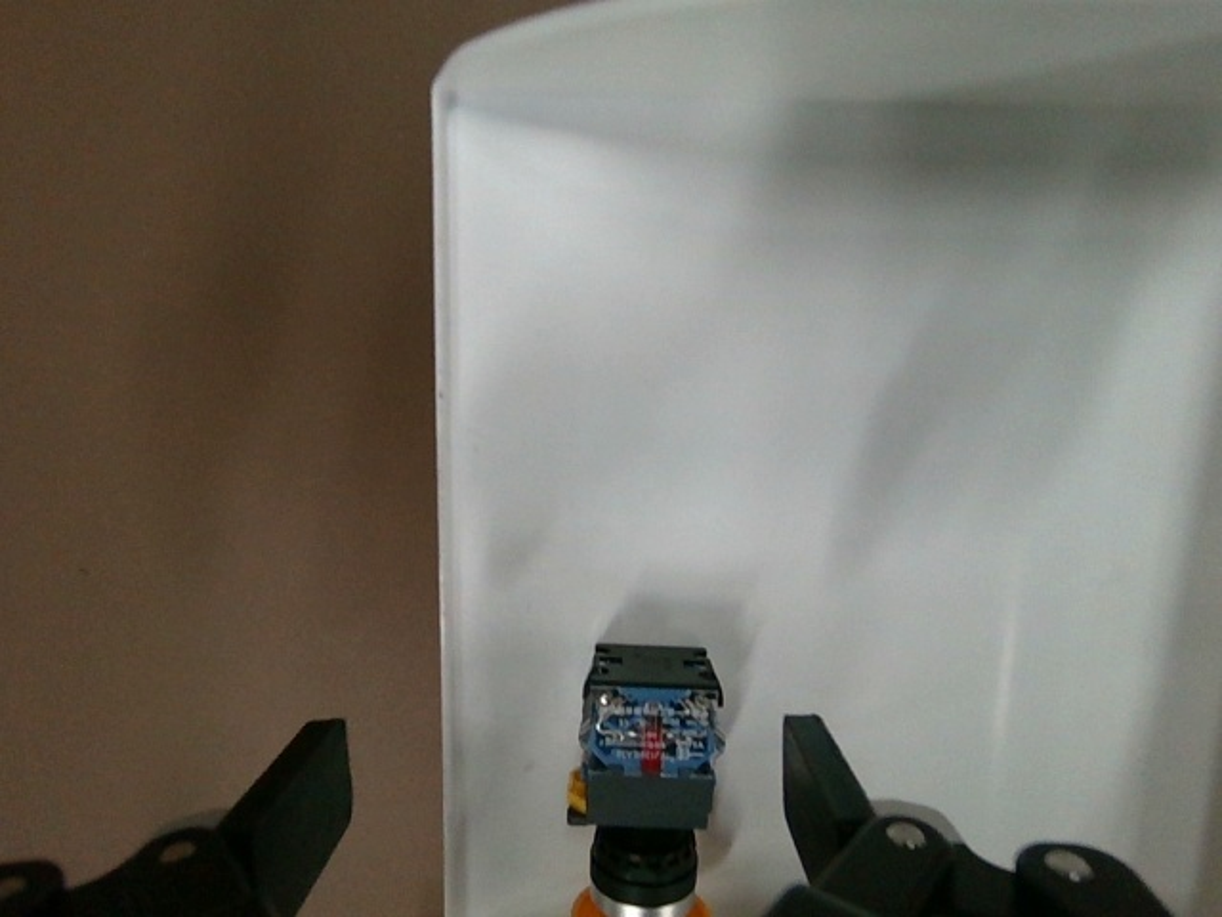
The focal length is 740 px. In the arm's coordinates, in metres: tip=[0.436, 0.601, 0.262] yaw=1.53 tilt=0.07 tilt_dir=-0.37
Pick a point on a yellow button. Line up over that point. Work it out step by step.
Yellow button: at (652, 736)
Where the gripper would land: (582, 622)
Error right in the image ≈ 0.020 m
Error up in the image ≈ -0.015 m
Image right, in the arm's axes = (cos(yaw), sin(yaw)) = (cos(1.53), sin(1.53)) = (0.041, 0.999)
Image up, in the arm's axes = (-sin(yaw), cos(yaw)) = (-0.999, 0.041)
Move = error right × image right + error up × image up = 0.020 × (0.041, 0.999) + (-0.015) × (-0.999, 0.041) = (0.016, 0.019) m
Target = tip + move = (0.436, 0.601) + (0.016, 0.019) = (0.452, 0.620) m
Length of the move = √(0.016² + 0.019²) = 0.025 m
Lined up to begin with (within 0.02 m)? 0.025 ≥ 0.02, so no
